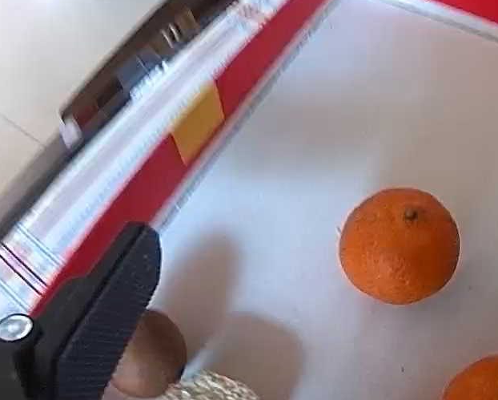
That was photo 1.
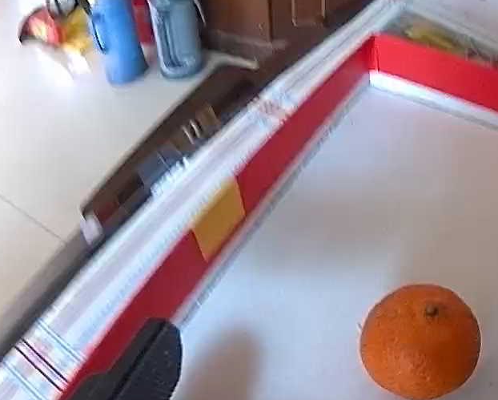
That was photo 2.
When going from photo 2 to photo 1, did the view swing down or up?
Down.
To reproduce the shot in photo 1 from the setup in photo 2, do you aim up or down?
Down.
